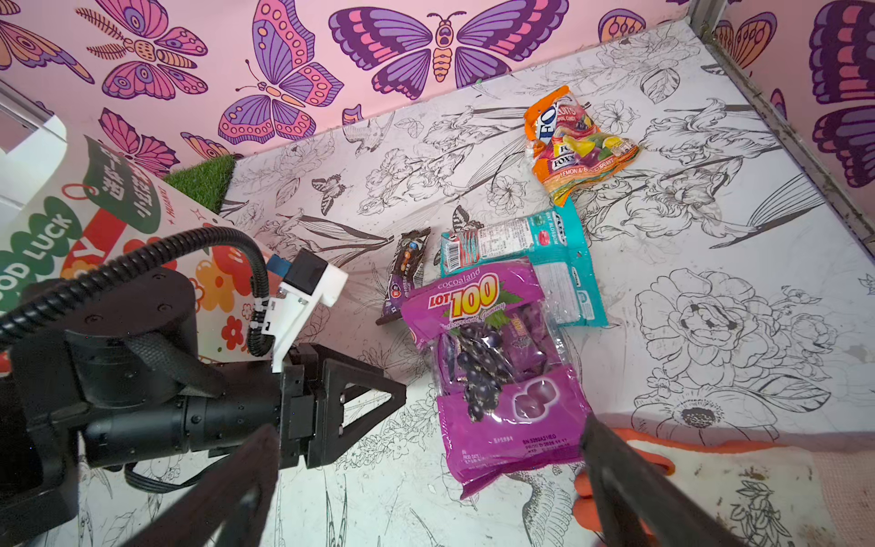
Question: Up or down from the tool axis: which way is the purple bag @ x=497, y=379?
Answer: Down.

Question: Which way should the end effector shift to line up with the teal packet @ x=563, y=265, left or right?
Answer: Right.

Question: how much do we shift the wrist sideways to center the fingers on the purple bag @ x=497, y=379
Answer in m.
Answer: Right: 0.053 m.

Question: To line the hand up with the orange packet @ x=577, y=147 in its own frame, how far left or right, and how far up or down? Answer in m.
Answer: Right: 0.169 m, up: 0.045 m.

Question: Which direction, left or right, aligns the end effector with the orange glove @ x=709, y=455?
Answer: Right.

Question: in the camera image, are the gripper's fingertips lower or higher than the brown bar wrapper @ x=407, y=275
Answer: Lower.

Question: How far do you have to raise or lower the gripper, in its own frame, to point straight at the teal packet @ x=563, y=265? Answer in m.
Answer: Down: 0.053 m.

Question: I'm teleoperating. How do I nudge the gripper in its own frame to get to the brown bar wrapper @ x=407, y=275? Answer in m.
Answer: Left: 0.031 m, down: 0.091 m, forward: 0.278 m.

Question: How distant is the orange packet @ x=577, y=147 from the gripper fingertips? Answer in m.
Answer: About 0.364 m.

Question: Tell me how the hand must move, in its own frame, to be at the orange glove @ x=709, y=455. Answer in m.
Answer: Right: 0.203 m, down: 0.126 m, forward: 0.083 m.

